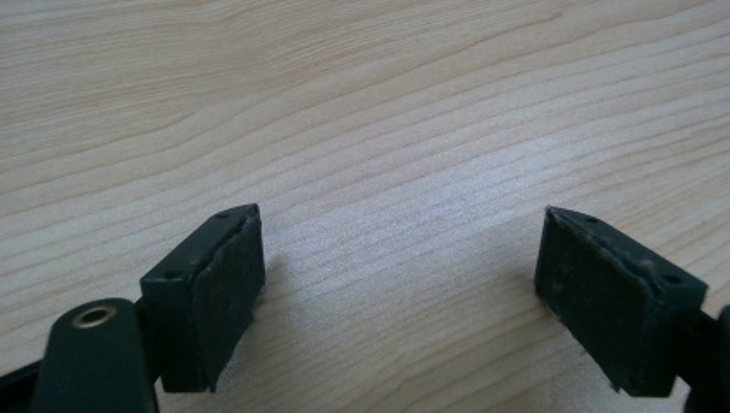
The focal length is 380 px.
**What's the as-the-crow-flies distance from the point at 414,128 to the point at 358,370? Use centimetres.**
Between the point at 414,128 and the point at 358,370, the distance is 8.5 cm.

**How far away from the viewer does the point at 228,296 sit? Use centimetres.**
The estimated depth of the point at 228,296 from the camera is 7.6 cm.

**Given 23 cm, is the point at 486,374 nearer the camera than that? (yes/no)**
yes

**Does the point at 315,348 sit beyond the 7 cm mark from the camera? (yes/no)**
yes

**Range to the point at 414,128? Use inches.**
From the lens, the point at 414,128 is about 5.4 in away.

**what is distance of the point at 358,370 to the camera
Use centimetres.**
Relative to the camera, the point at 358,370 sits at a depth of 10.4 cm.

